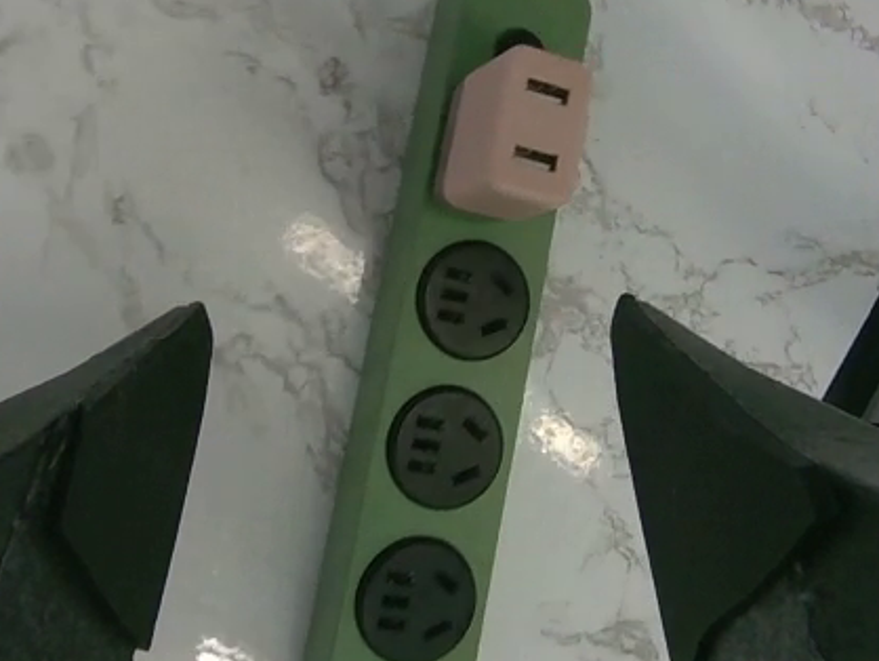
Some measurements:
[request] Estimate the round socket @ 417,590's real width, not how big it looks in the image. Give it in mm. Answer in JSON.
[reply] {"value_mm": 36}
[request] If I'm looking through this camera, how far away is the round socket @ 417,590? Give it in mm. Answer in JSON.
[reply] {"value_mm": 239}
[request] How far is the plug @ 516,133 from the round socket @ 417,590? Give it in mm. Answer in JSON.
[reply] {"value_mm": 135}
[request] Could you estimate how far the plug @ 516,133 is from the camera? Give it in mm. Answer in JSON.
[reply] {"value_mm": 211}
